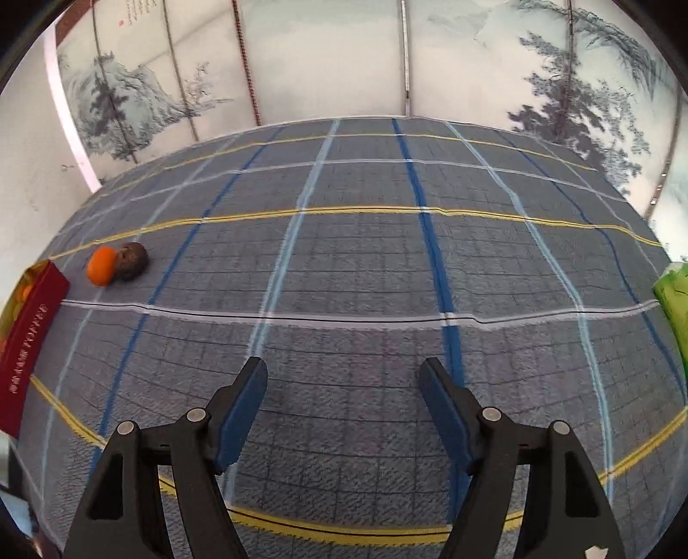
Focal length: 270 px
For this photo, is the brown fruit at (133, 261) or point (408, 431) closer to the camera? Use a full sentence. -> When the brown fruit at (133, 261) and point (408, 431) are compared by distance to the camera, the closer is point (408, 431).
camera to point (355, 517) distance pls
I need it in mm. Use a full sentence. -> Point (355, 517) lies at roughly 79 mm from the camera.
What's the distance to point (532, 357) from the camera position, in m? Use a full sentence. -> Point (532, 357) lies at roughly 0.113 m from the camera.
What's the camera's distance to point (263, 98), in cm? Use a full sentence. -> Point (263, 98) has a depth from the camera of 67.1 cm.
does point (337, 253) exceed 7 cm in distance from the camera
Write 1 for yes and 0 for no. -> 1
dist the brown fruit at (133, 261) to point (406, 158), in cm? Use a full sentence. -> The 3D distance between the brown fruit at (133, 261) and point (406, 158) comes to 30.7 cm.
